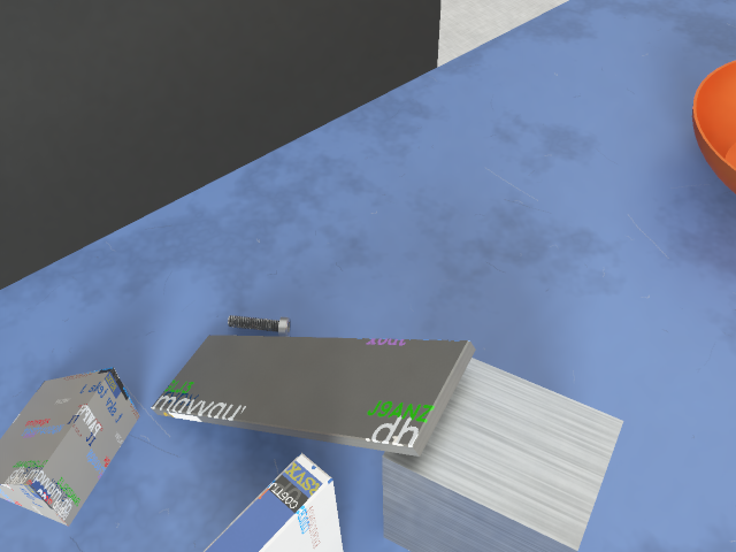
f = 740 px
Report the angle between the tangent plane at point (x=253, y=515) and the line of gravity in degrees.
90

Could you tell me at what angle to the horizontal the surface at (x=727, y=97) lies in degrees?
53

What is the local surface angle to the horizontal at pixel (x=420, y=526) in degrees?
90

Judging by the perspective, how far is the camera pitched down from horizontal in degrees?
51

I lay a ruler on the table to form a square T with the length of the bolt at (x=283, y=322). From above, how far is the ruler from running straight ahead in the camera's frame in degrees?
8

